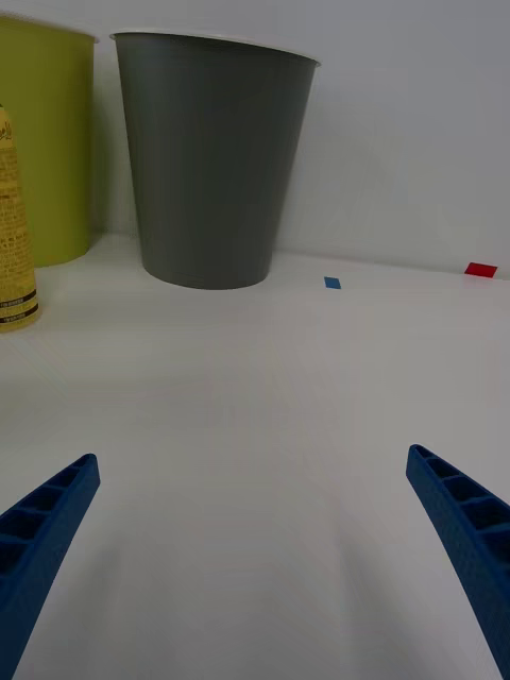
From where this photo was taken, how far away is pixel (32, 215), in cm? 43.6 centimeters.
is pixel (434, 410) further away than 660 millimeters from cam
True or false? False.
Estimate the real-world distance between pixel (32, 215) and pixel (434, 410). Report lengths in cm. 43.1 centimeters.
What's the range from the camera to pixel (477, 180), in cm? 56.2 centimeters.
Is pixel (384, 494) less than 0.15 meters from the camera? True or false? False.
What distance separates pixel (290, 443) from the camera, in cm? 26.5 centimeters.
